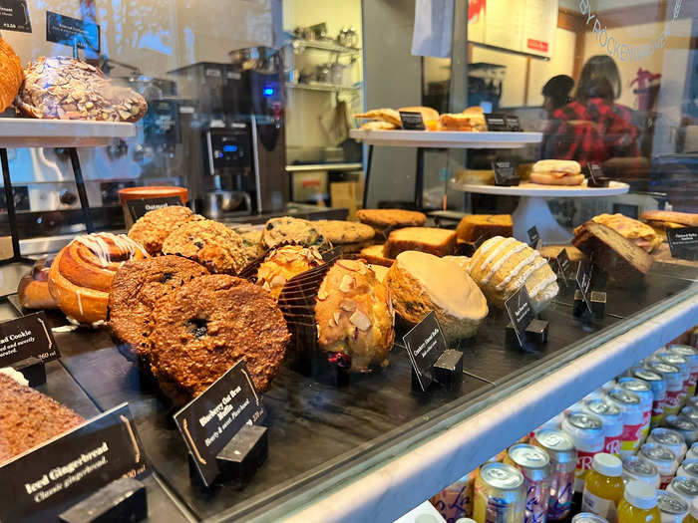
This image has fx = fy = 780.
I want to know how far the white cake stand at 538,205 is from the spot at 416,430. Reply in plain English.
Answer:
The white cake stand at 538,205 and the spot at 416,430 are 67.4 centimeters apart.
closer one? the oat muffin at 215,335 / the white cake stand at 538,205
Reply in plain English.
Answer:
Checking the oat muffin at 215,335 against the white cake stand at 538,205, the one with less depth is the oat muffin.
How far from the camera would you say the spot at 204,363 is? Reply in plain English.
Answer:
Measured from the camera, the spot at 204,363 is 60.4 centimeters away.
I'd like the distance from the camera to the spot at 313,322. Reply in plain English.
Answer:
From the viewpoint of this photo, the spot at 313,322 is 66.7 centimeters away.
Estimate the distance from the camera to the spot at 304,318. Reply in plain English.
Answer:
The camera is separated from the spot at 304,318 by 67.0 centimeters.
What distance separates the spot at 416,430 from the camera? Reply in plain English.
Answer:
The z-distance from the camera to the spot at 416,430 is 61.8 centimeters.
